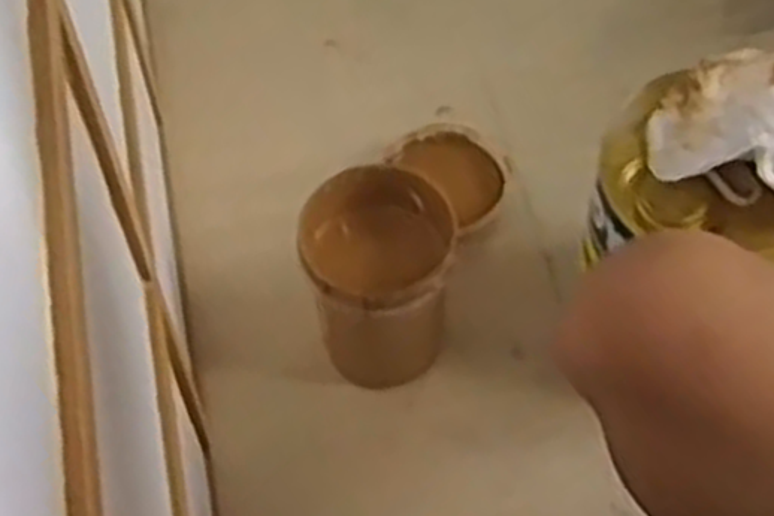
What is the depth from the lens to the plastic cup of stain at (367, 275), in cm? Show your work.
Edge pixels: (379, 161), (379, 389)
True size across the view ≈ 16.9 cm
Size in the image = 389 - 161 = 228 px
Focal length ≈ 1130 px
Depth = focal length · true size / size in the image = 1130 · 16.9 / 228 = 83.8 cm
